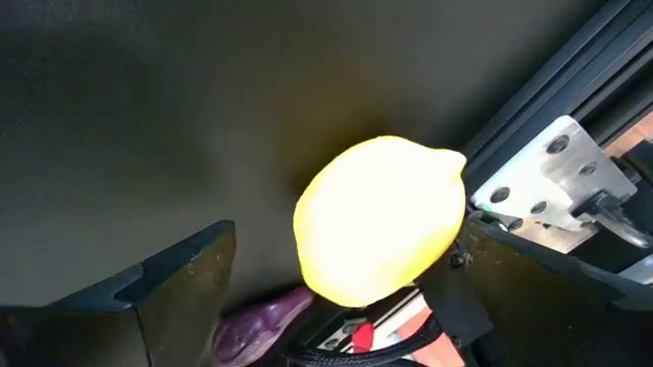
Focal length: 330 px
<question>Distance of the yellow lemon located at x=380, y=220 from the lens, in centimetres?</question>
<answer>10.0 cm</answer>
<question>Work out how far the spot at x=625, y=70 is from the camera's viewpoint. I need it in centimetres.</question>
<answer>12.9 cm</answer>
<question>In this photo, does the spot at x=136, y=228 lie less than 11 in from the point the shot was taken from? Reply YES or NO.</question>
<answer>YES</answer>
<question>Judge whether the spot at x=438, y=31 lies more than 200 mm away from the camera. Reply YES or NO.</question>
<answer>NO</answer>
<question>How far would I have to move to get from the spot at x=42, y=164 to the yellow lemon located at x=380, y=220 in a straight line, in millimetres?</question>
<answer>94 mm</answer>
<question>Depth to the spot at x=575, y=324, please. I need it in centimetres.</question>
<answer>6.5 cm</answer>
